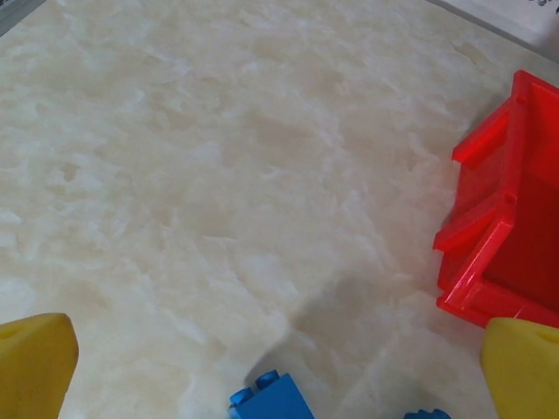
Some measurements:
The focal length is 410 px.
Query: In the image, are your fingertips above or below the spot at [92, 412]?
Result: Above.
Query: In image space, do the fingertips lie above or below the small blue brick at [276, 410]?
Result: Above.
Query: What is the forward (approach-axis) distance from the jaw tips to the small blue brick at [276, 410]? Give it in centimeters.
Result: 6.1 centimeters.
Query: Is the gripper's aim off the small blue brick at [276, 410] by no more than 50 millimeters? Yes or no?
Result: No.
